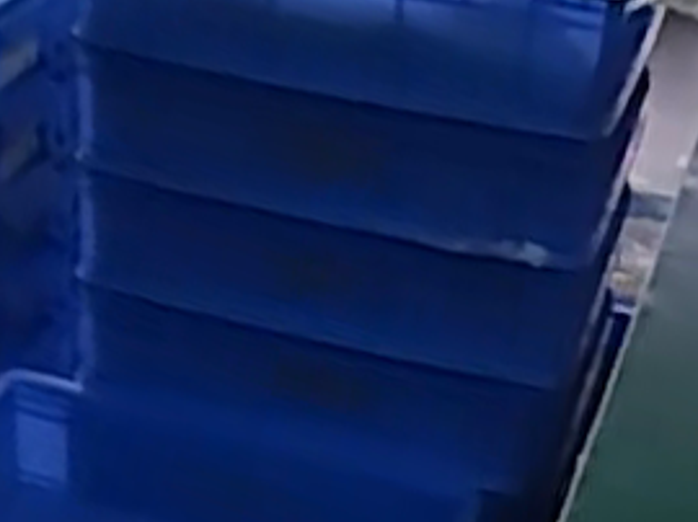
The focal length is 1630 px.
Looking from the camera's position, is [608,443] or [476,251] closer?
[608,443]

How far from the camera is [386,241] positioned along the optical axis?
1.200m

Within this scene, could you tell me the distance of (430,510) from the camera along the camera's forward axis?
1.282 metres

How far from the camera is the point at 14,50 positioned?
1616 mm

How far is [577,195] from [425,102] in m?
0.128

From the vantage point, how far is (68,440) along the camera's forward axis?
1.334 meters

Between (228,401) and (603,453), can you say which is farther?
(228,401)

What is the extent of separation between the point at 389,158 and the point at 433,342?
0.152 m

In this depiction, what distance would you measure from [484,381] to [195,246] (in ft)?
0.804

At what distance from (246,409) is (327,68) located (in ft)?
0.969

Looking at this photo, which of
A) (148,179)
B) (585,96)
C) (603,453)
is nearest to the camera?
(603,453)

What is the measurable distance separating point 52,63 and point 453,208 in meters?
0.585

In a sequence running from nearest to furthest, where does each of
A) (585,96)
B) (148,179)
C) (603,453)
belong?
(603,453) → (585,96) → (148,179)

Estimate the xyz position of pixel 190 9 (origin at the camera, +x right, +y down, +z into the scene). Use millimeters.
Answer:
(-115, -182, 1174)

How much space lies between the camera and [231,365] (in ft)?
4.232

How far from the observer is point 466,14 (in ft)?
3.673

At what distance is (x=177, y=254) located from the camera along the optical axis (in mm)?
1269

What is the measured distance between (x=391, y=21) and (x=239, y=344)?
0.298m

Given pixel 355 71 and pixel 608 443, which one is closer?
pixel 608 443

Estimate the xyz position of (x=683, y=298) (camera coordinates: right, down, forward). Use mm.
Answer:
(142, 16, 688)

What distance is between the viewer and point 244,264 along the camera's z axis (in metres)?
1.254

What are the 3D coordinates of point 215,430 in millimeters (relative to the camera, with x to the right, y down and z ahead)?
(-106, 135, 1306)

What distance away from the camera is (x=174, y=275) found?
127.7 cm
